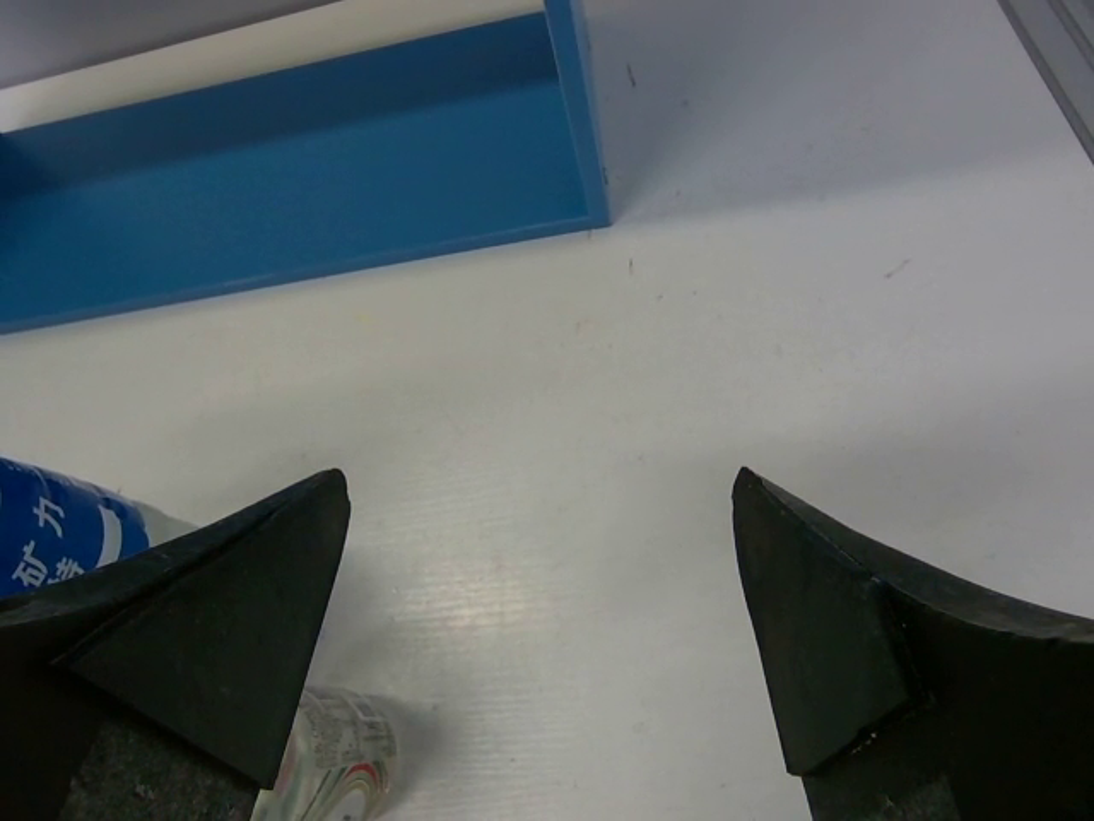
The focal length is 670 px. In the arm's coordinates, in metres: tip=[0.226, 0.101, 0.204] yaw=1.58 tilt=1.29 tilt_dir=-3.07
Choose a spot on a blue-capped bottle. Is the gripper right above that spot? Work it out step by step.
Blue-capped bottle: pixel (65, 525)
Spot straight below the gripper: (637, 603)
Gap right in the picture ~ -0.192 m
Gap up in the picture ~ 0.013 m
Picture right, in the arm's axes = (cos(yaw), sin(yaw)) = (cos(1.58), sin(1.58)) = (-0.009, 1.000)
Picture up, in the arm's axes = (-sin(yaw), cos(yaw)) = (-1.000, -0.009)
Move = gap right * picture right + gap up * picture up = -0.192 * (-0.009, 1.000) + 0.013 * (-1.000, -0.009) = (-0.011, -0.192) m
New position = tip + move = (0.226, 0.101) + (-0.011, -0.192) = (0.215, -0.091) m
Length of the move = sqrt((-0.011)**2 + (-0.192)**2) = 0.192 m
Lined up (within 0.02 m)? 0.192 >= 0.02, so no
